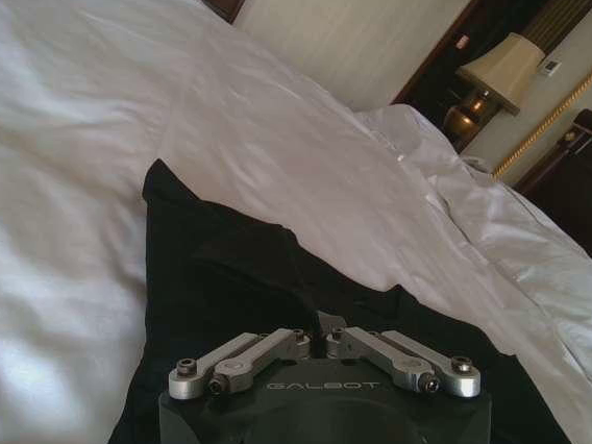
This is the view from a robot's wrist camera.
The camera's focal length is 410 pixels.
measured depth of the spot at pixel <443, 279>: 64 cm
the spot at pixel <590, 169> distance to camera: 191 cm
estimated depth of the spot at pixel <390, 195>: 79 cm
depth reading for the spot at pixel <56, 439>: 17 cm
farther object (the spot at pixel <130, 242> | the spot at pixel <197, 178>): the spot at pixel <197, 178>
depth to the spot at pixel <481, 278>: 80 cm
